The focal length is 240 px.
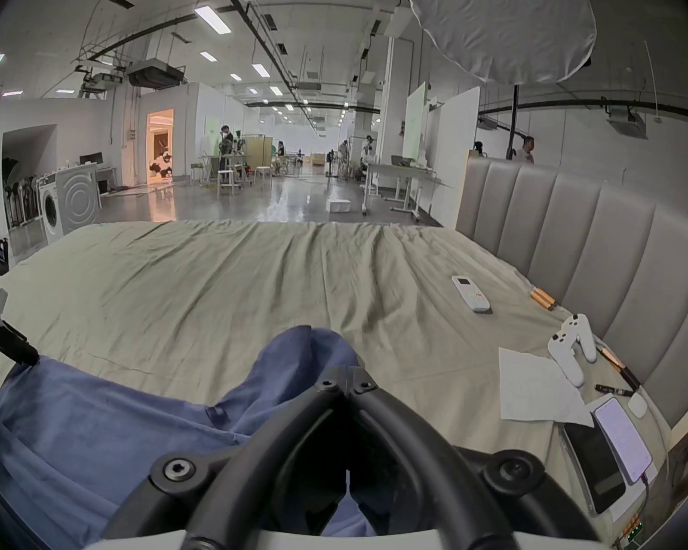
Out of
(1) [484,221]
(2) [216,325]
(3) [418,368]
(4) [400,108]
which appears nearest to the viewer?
(3) [418,368]

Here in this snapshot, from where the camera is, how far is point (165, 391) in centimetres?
23.5

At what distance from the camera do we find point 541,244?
1.797ft

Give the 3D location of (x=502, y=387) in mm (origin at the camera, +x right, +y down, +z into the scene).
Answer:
(229, 167, 282)

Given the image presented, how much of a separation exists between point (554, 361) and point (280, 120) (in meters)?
7.812

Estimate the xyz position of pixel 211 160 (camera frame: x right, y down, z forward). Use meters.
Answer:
(-3.535, -3.015, 5.400)

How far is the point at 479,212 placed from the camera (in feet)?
2.758

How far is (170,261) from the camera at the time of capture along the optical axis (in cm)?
54.2

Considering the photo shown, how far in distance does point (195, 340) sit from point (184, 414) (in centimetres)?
13.2

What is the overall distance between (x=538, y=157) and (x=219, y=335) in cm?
932.6

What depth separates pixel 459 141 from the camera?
2.382 meters

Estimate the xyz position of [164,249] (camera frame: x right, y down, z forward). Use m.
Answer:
(-0.544, -0.073, 0.610)

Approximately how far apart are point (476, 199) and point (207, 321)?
0.974 metres

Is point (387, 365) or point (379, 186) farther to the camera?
point (379, 186)

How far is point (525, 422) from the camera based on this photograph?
0.733ft

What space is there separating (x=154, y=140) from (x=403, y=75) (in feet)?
23.694

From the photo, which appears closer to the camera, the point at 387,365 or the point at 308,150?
the point at 387,365

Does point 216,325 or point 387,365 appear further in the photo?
point 216,325

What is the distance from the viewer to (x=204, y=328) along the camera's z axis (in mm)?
352

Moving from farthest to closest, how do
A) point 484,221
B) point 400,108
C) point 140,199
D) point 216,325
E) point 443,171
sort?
point 400,108 → point 140,199 → point 443,171 → point 484,221 → point 216,325

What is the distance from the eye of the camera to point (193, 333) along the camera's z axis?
0.338m

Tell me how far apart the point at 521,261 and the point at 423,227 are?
48.1cm

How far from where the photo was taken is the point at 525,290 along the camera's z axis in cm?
54.8
